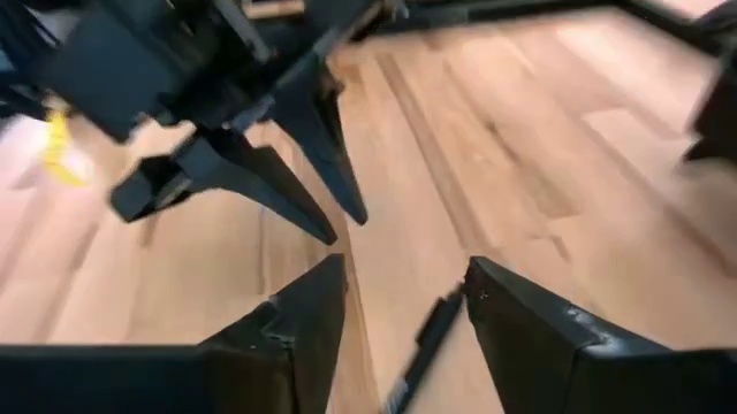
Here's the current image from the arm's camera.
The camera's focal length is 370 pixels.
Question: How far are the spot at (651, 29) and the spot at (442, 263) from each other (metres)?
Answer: approx 0.44 metres

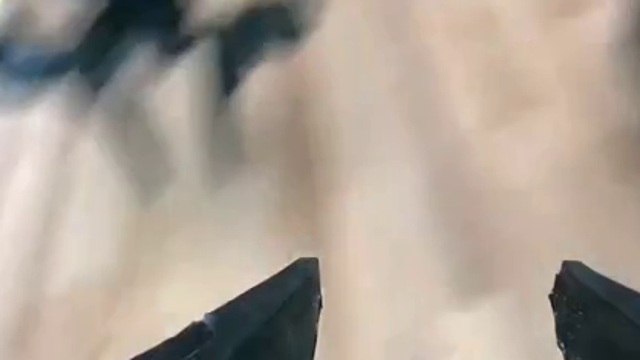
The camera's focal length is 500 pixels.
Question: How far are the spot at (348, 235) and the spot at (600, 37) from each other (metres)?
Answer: approx 0.29 metres

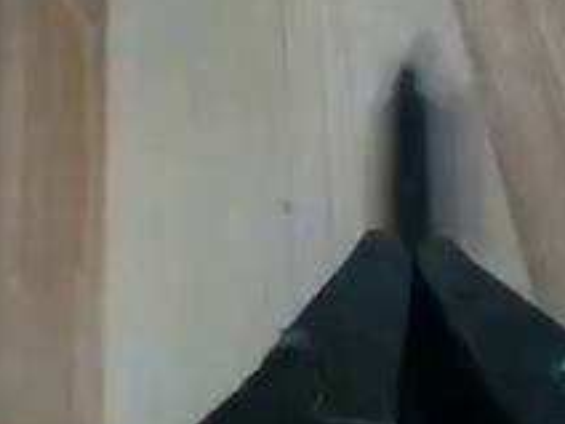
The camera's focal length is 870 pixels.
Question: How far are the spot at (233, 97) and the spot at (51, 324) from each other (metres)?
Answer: approx 0.05 metres

